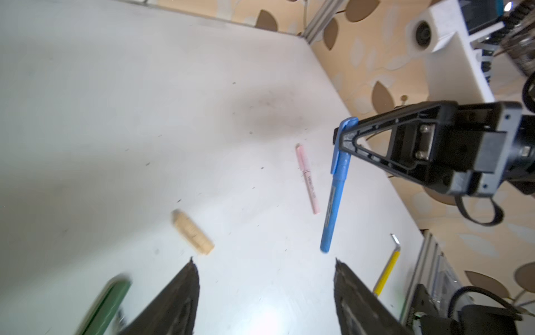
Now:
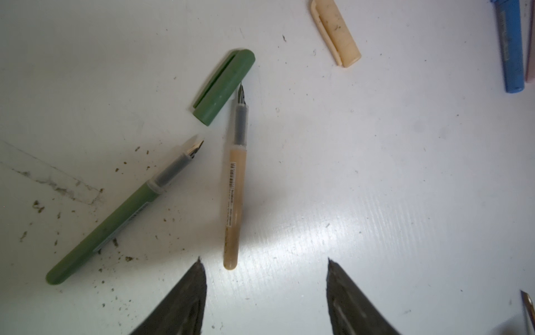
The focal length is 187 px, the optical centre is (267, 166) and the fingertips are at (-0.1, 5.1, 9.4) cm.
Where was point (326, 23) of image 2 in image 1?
[187, 233]
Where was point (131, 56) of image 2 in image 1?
out of view
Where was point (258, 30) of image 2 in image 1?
[135, 254]
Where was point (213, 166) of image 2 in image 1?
out of view
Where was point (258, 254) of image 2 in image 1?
out of view
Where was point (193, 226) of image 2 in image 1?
out of view
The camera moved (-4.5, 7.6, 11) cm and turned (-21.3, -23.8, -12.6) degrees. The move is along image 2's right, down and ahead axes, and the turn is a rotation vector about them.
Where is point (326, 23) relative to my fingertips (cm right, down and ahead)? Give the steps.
Same point in image 1: (187, 233)
Lens distortion: small, but non-square pixels can throw off triangulation
Estimated depth ≈ 14.4 cm
Right of the camera ≈ 4.6 cm
Down from the camera ≈ -10.3 cm
From the fingertips = (right, down, depth) - fingertips = (4.6, -10.3, 14.4) - (-0.1, 5.1, 9.4) = (4.7, -15.4, 5.0) cm
If I closed now, would that point be between the fingertips? no
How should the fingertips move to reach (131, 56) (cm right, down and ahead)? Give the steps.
Same point in image 1: out of view, so can't triangulate
Estimated depth ≈ 12.7 cm
Right of the camera ≈ -9.2 cm
Down from the camera ≈ -7.0 cm
From the fingertips = (right, down, depth) - fingertips = (-9.2, -7.0, 12.7) - (-0.1, 5.1, 9.4) = (-9.1, -12.1, 3.3) cm
If I closed now, would that point be between the fingertips? no
